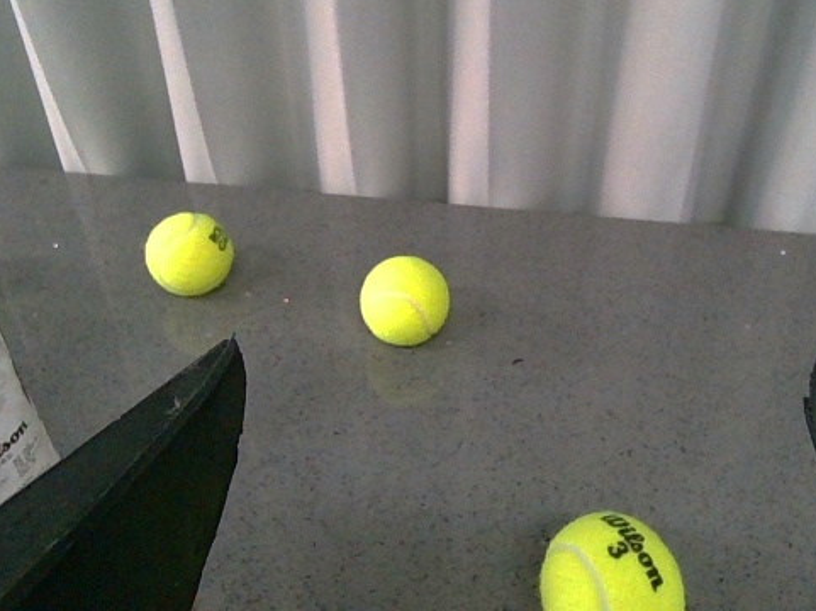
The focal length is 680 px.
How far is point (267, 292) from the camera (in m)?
0.58
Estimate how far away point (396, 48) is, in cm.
65.5
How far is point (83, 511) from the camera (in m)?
0.07
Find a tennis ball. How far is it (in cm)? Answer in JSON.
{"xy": [608, 564], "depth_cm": 30.2}
